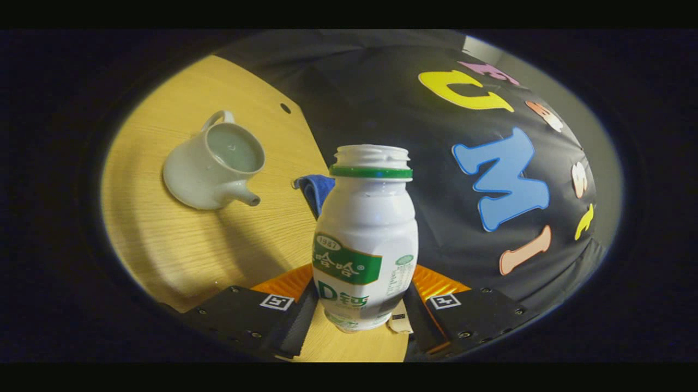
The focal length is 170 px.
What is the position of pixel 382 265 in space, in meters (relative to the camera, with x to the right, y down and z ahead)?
(0.017, 0.032, 0.077)

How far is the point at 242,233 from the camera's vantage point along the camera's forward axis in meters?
0.143

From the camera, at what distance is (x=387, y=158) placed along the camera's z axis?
0.074 meters

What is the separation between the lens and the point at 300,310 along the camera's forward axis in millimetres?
71

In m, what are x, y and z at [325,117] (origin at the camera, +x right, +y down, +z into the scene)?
(-0.082, -0.357, 0.475)

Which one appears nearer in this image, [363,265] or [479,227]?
[363,265]

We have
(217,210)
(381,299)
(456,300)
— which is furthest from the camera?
(217,210)

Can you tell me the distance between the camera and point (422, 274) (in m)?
0.110

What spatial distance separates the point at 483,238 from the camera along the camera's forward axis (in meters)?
0.389

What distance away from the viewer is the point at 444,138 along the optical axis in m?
0.390

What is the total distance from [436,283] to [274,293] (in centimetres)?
11.0

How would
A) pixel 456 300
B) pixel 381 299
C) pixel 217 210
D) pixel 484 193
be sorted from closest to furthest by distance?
pixel 456 300 < pixel 381 299 < pixel 217 210 < pixel 484 193

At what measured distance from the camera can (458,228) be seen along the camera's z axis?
41.0 centimetres

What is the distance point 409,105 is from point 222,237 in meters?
0.590

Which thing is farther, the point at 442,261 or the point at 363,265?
the point at 442,261

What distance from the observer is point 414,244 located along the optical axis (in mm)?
85

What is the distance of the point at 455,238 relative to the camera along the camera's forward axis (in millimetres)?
414

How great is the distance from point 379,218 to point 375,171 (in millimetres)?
24

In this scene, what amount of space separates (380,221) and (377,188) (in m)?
0.017

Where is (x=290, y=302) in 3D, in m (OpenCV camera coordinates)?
(-0.032, 0.057, 0.069)

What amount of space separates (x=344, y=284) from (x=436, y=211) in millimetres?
424

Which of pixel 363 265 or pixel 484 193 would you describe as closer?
pixel 363 265

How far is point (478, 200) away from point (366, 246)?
500mm
